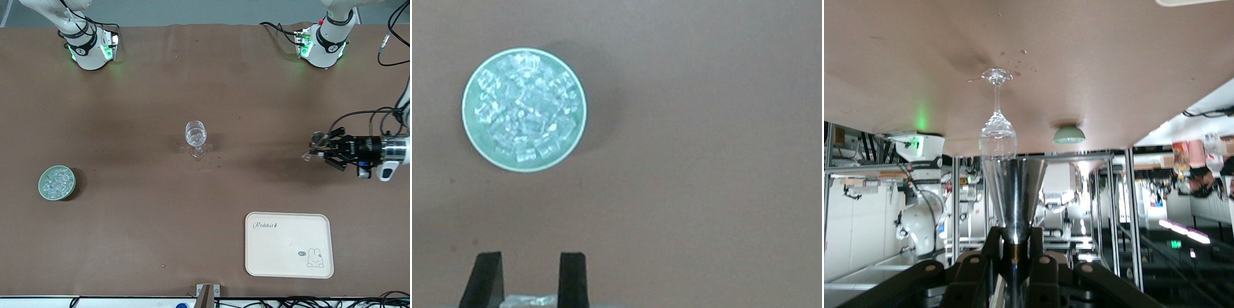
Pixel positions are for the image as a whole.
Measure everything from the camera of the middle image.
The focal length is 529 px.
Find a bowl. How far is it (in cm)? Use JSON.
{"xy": [526, 109], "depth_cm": 58.3}
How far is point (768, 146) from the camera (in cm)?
61.3
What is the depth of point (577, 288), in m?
0.14
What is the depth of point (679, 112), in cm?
61.3
